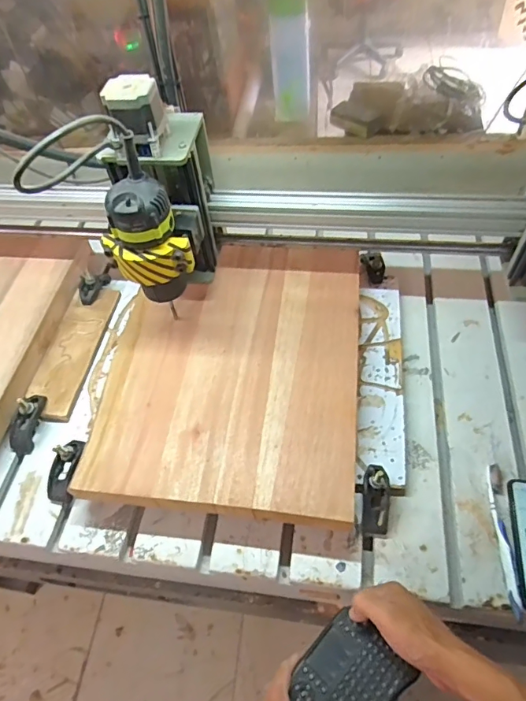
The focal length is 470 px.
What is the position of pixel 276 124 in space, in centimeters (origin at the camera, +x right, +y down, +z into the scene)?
(3.6, -58.5, 121.2)

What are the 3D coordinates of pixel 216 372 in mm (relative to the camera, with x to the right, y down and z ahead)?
(-68, 33, 690)

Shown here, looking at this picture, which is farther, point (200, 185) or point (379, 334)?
point (379, 334)

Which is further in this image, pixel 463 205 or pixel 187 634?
pixel 187 634

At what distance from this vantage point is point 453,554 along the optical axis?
58.7 centimetres

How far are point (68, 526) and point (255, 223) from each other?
0.513 meters

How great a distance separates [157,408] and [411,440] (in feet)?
1.203

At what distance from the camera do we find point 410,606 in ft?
1.596

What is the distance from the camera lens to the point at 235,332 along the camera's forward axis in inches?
28.86

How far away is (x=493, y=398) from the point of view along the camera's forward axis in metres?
0.706

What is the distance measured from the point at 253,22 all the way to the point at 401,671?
1478 mm

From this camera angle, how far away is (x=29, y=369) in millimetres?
752

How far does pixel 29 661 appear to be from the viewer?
4.017 feet

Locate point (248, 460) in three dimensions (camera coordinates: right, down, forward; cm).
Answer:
(-1.9, 14.4, 61.1)

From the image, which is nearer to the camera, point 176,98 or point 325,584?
point 325,584

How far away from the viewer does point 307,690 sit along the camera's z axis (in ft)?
1.513

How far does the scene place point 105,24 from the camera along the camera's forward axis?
105.0 centimetres

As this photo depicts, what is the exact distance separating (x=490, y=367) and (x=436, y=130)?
22.44 inches

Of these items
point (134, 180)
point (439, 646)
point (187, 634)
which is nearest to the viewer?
point (439, 646)

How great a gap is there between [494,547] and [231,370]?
41.5 cm

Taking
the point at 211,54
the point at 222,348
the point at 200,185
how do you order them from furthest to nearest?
the point at 211,54, the point at 222,348, the point at 200,185

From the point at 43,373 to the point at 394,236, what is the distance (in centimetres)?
59.5

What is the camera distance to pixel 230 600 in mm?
718
